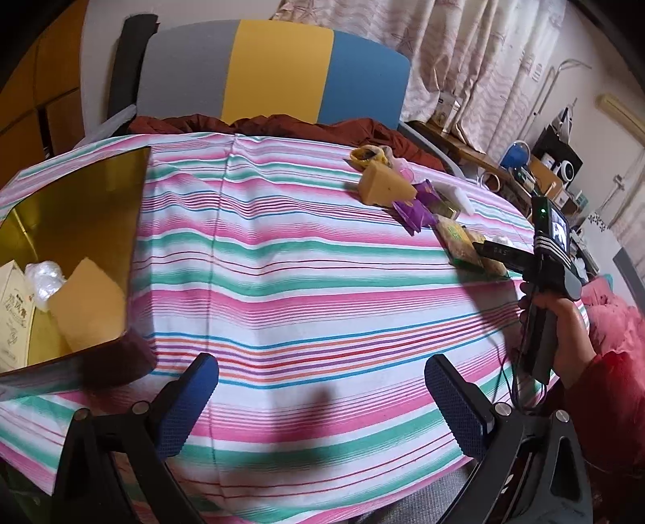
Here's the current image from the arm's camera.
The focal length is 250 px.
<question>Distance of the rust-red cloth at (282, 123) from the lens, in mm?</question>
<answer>429mm</answer>
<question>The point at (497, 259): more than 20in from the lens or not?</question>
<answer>no</answer>
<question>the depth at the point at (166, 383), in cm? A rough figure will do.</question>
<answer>13cm</answer>
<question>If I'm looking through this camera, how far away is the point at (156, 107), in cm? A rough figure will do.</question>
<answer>61cm</answer>
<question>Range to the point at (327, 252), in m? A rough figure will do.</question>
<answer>0.25m</answer>
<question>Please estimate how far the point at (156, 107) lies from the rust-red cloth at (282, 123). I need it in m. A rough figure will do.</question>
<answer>0.68m</answer>
